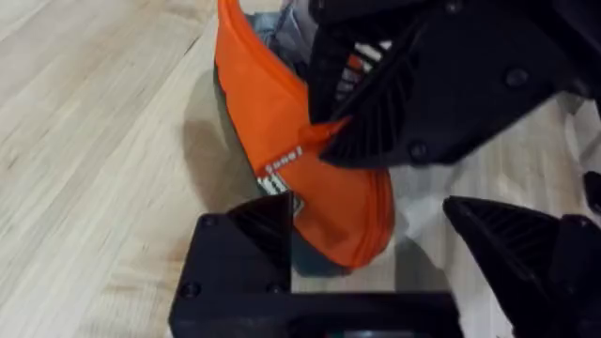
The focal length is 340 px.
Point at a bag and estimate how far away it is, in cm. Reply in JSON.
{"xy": [310, 178], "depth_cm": 20.5}
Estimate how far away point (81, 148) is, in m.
0.256
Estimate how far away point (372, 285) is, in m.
0.244
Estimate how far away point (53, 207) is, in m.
0.231
